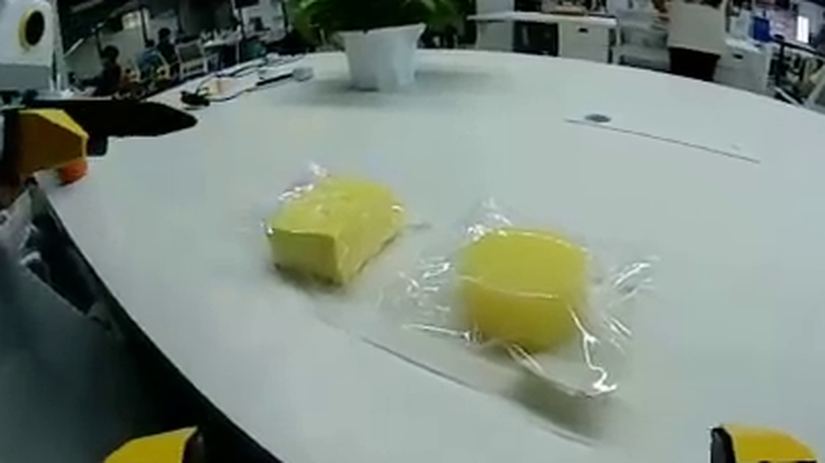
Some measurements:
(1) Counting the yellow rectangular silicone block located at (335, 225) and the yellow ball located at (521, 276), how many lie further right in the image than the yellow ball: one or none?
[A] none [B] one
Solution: A
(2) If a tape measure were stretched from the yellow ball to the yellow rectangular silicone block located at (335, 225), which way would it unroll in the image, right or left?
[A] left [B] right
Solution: A
